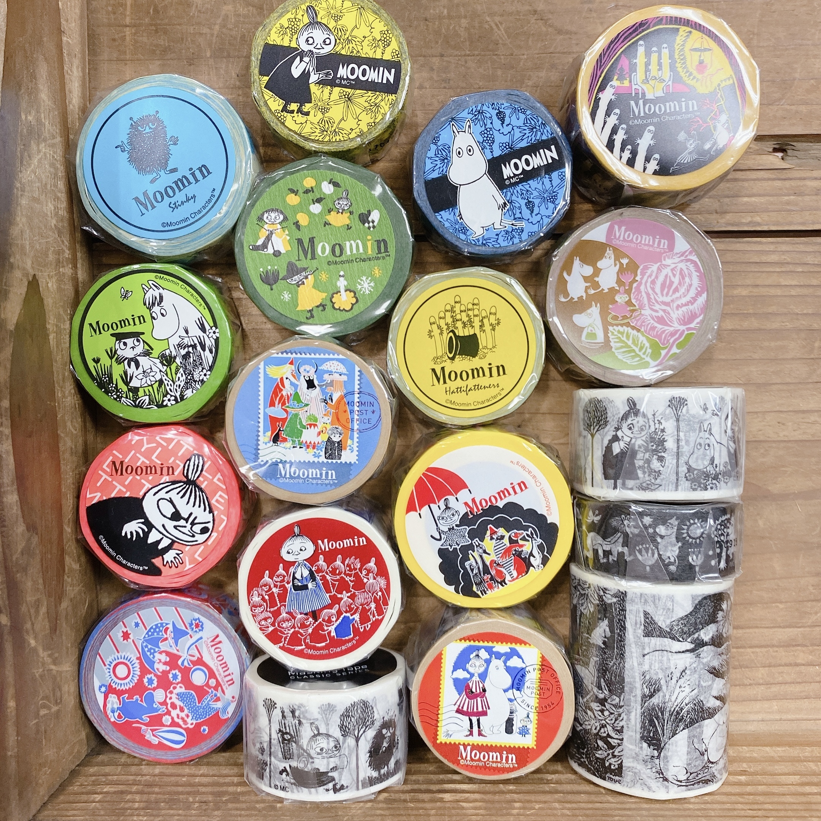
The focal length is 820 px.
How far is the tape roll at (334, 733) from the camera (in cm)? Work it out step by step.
Opposite edges: (242, 721), (407, 721)
True span ≈ 5.0 cm
Apparent span = 407 - 242 = 165 px
Distance = focal length · true span / apparent span = 820 · 5.0 / 165 = 24.8 cm
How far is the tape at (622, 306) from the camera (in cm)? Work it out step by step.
Opposite edges: (543, 295), (722, 295)
True span ≈ 5.7 cm
Apparent span = 722 - 543 = 179 px
Distance = focal length · true span / apparent span = 820 · 5.7 / 179 = 26.1 cm
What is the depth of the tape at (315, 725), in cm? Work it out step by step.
Opposite edges: (243, 725), (407, 725)
True span ≈ 5.0 cm
Apparent span = 407 - 243 = 164 px
Distance = focal length · true span / apparent span = 820 · 5.0 / 164 = 25.0 cm
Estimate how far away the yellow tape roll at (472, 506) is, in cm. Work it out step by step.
Opposite edges: (393, 516), (573, 516)
True span ≈ 5.9 cm
Apparent span = 573 - 393 = 180 px
Distance = focal length · true span / apparent span = 820 · 5.9 / 180 = 26.9 cm
